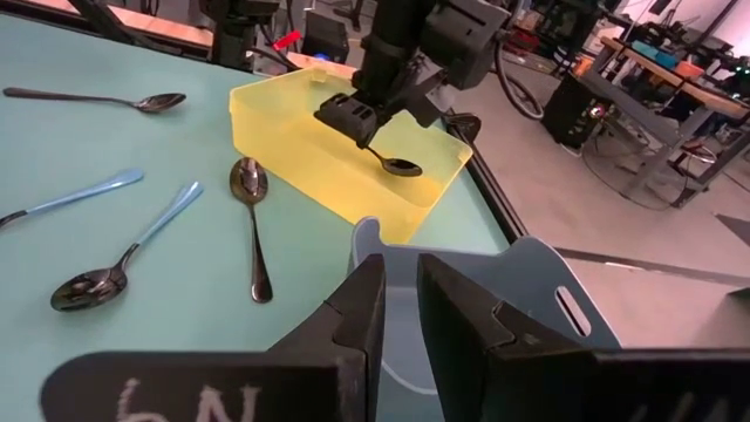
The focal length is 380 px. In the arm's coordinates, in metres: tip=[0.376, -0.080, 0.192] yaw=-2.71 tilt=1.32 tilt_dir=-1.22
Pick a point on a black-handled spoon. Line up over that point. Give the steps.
Black-handled spoon: pixel (399, 165)
Going straight down, the gripper lands: below the image
Gap right in the image ~ 0.070 m
Gap up in the image ~ 0.358 m
Image right, in the arm's axes = (cos(yaw), sin(yaw)) = (cos(-2.71), sin(-2.71)) = (-0.908, -0.418)
Image up, in the arm's axes = (-sin(yaw), cos(yaw)) = (0.418, -0.908)
Move = gap right * image right + gap up * image up = 0.070 * (-0.908, -0.418) + 0.358 * (0.418, -0.908) = (0.086, -0.354) m
New position = tip + move = (0.376, -0.080) + (0.086, -0.354) = (0.462, -0.434) m
Length of the move = sqrt(0.086**2 + (-0.354)**2) = 0.364 m
Lined up before moving (within 0.02 m)? 0.364 >= 0.02, so no
